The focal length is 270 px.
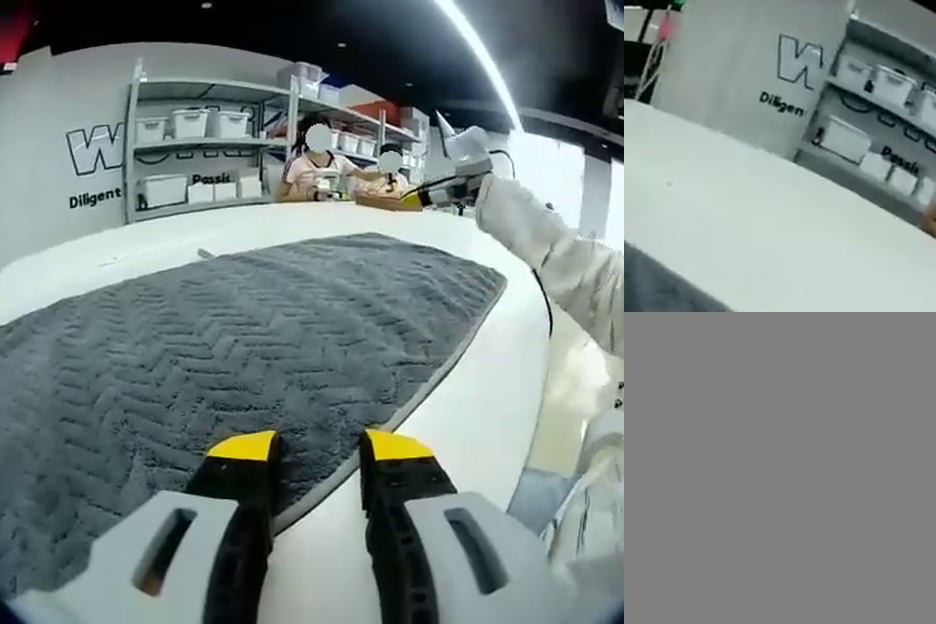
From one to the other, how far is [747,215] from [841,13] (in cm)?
263.7

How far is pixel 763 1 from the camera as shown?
8.358 feet

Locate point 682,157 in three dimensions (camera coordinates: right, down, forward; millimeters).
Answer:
(-220, -1, 593)

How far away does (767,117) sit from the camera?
8.897ft

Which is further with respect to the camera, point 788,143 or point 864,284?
point 788,143

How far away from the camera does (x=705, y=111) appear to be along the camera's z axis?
2785 millimetres

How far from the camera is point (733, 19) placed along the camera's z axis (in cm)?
260.9

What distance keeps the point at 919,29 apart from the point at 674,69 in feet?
8.516

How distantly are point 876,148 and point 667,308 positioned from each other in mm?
2563

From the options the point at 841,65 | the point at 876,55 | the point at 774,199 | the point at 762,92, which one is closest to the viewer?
the point at 774,199

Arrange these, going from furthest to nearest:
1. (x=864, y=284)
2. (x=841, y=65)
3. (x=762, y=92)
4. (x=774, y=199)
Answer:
1. (x=762, y=92)
2. (x=841, y=65)
3. (x=774, y=199)
4. (x=864, y=284)

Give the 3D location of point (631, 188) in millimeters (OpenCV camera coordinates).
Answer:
(-225, 42, 368)

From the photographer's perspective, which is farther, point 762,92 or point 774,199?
point 762,92

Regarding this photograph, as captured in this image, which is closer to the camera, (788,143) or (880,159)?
(880,159)

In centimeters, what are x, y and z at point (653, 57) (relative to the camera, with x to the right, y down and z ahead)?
(-123.8, -110.2, 251.5)

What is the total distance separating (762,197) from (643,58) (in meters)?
3.233

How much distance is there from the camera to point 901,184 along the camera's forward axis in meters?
2.162

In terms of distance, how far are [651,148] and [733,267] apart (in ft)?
1.328

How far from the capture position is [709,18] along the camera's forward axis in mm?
2617

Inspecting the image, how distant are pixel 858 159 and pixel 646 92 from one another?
225.6 centimetres

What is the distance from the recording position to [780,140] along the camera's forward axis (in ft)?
8.879

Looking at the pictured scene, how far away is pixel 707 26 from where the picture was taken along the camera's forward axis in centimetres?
263.3

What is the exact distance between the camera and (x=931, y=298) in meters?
0.425
